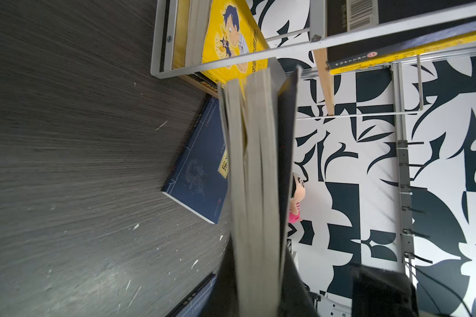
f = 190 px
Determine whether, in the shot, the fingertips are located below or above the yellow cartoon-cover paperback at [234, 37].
below
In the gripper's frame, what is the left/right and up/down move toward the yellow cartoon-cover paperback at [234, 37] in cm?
left by 3.0 centimetres and up by 8.3 centimetres
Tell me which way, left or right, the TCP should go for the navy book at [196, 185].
left
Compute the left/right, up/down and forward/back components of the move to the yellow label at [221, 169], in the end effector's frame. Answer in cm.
left by 6.3 centimetres, down by 12.7 centimetres and forward by 24.1 centimetres
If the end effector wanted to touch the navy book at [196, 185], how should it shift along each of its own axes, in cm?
left by 9.2 centimetres, down by 11.2 centimetres and forward by 17.8 centimetres
